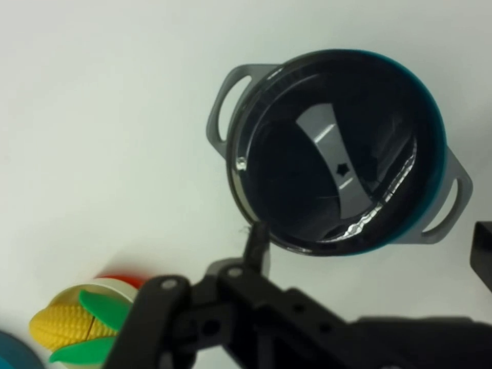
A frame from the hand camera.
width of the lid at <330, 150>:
11 cm
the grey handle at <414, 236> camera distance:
22 cm
